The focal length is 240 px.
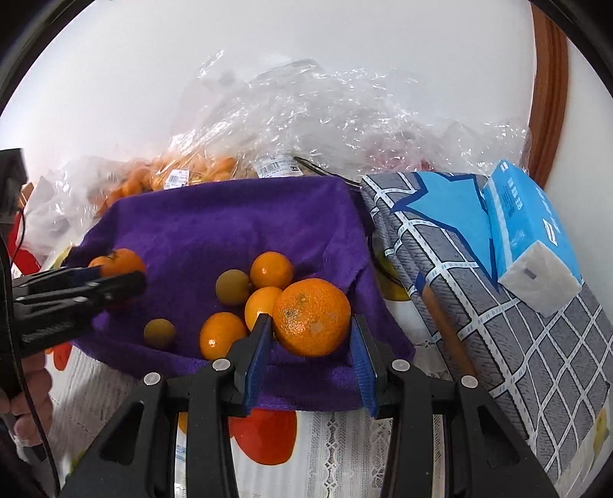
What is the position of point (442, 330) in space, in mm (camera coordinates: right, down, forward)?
(88, 47, 135)

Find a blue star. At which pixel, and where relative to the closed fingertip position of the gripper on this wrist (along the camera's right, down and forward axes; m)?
(451, 203), offset (0.138, -0.093, 0.070)

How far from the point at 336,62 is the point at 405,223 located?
0.958ft

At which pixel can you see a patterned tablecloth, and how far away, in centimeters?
(337, 441), 11.0 centimeters

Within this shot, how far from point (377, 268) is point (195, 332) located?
16.2cm

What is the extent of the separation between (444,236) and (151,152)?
0.512 metres

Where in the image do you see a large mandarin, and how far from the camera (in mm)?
(311, 316), 106 mm

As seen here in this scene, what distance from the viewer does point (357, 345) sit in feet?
0.319

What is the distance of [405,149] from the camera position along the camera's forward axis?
0.925 ft

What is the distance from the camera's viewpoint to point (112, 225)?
24.3 cm

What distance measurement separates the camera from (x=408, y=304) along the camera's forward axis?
0.177 m

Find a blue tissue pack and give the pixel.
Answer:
(532, 238)

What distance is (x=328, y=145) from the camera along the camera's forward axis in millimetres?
281

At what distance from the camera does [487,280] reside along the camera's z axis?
0.143 m

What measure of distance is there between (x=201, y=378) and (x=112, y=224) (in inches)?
12.38

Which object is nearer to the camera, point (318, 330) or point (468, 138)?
point (318, 330)

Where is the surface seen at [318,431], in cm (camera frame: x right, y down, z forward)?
(0.4, 10.3, 11.5)

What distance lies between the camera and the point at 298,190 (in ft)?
0.823

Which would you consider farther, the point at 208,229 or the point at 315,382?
the point at 208,229

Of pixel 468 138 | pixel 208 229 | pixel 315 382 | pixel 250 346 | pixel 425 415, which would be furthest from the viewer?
pixel 468 138

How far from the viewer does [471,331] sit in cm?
10.9
